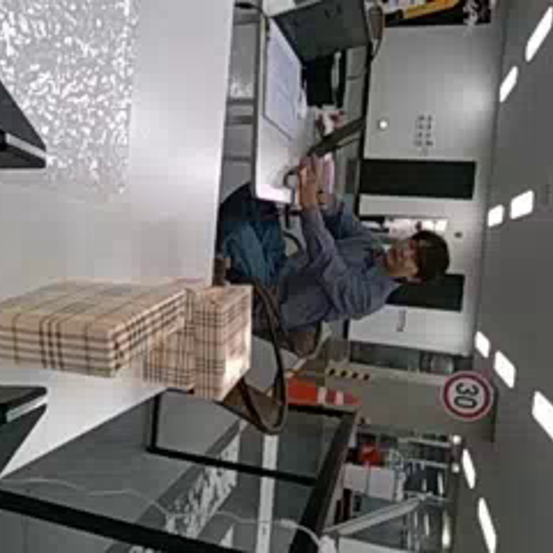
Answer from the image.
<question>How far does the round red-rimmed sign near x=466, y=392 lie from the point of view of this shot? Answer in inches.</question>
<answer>about 181.5 inches</answer>
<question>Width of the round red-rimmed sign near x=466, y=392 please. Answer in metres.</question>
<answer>about 0.430 metres</answer>
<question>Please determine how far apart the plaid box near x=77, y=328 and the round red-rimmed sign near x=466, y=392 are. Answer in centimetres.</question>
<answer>about 489.0 centimetres</answer>
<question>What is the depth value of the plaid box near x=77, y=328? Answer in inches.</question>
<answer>about 11.3 inches</answer>
